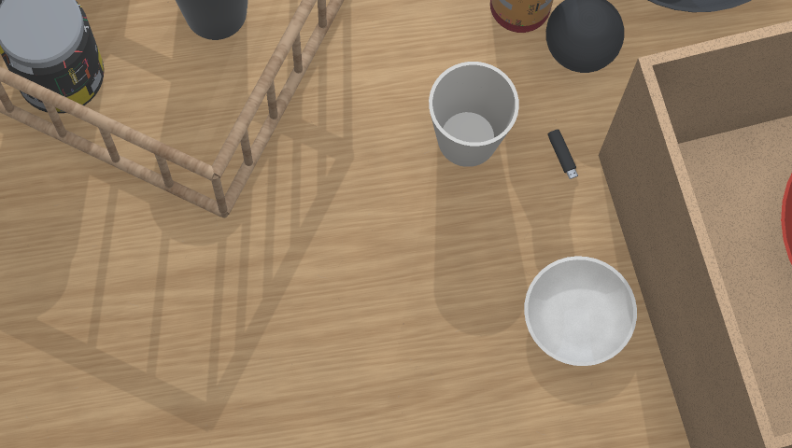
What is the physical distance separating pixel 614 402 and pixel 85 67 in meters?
0.513

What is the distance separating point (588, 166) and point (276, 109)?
0.884ft

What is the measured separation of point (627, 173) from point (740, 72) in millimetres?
123

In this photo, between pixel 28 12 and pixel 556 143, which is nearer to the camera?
pixel 28 12

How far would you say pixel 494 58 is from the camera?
59.74 inches

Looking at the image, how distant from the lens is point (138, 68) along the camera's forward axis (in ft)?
4.945

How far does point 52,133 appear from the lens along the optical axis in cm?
147.7

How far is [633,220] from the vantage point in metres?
1.424

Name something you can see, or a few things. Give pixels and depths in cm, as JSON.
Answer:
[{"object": "bowl", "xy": [580, 311], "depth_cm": 145.0}, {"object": "plug", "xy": [562, 153], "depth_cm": 148.5}]

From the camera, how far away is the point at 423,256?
1465 mm

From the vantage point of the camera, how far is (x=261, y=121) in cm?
149.6

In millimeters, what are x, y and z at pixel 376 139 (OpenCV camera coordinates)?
(-16, -72, 1494)

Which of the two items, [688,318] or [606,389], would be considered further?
[606,389]

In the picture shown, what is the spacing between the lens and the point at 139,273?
145.5cm

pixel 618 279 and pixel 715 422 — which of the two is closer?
pixel 715 422

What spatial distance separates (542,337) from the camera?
1.436 metres

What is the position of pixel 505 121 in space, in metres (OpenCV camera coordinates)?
(0.091, -0.085, 1.448)

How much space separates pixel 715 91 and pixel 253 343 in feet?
1.398
